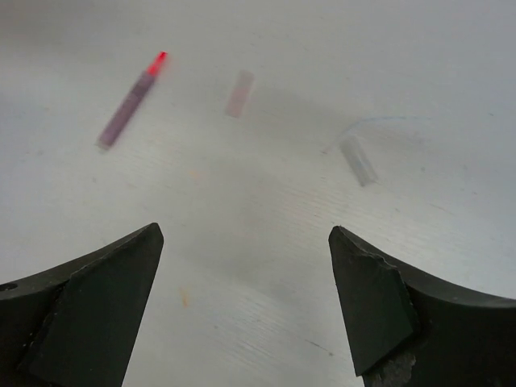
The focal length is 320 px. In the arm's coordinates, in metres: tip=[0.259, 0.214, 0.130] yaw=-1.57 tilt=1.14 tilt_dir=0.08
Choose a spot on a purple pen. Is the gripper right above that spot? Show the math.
Purple pen: at (143, 84)
Where the gripper would land: (274, 251)
Error right in the image ≈ -0.116 m
Error up in the image ≈ 0.150 m
Image right, in the arm's axes = (cos(yaw), sin(yaw)) = (cos(-1.57), sin(-1.57)) = (0.001, -1.000)
Image up, in the arm's axes = (-sin(yaw), cos(yaw)) = (1.000, 0.001)
Move = error right · image right + error up · image up = -0.116 · (0.001, -1.000) + 0.150 · (1.000, 0.001) = (0.150, 0.116) m
Goal = tip + move = (0.259, 0.214) + (0.150, 0.116) = (0.409, 0.330) m
Length of the move = √(0.150² + 0.116²) = 0.190 m
Lined up (within 0.02 m)? 0.190 ≥ 0.02, so no
